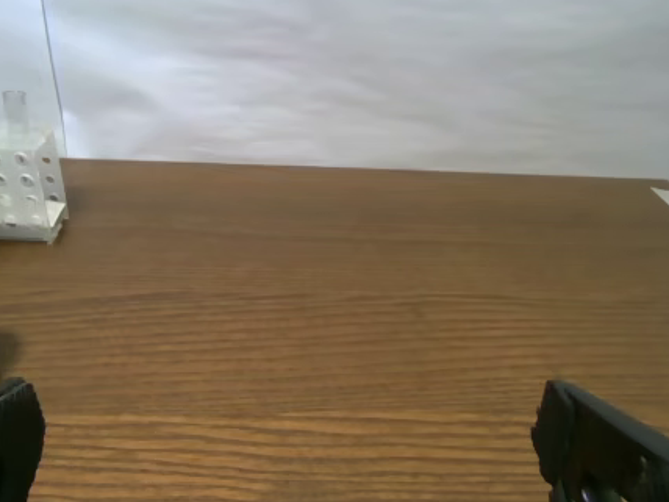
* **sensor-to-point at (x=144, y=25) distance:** 52.2 centimeters.
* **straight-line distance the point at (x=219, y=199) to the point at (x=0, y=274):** 22.3 centimeters.
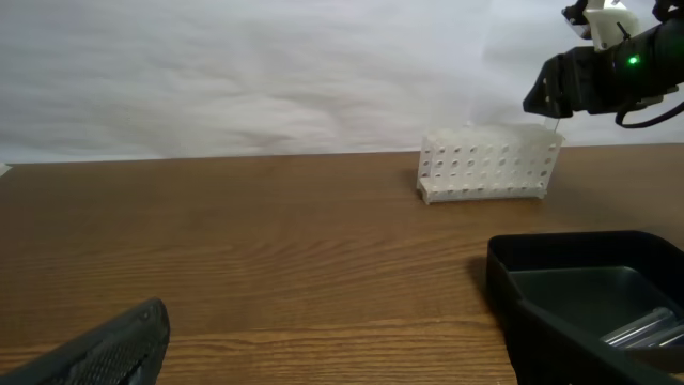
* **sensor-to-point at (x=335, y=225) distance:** 44.1 centimeters.
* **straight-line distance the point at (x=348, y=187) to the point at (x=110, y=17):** 43.6 centimeters.
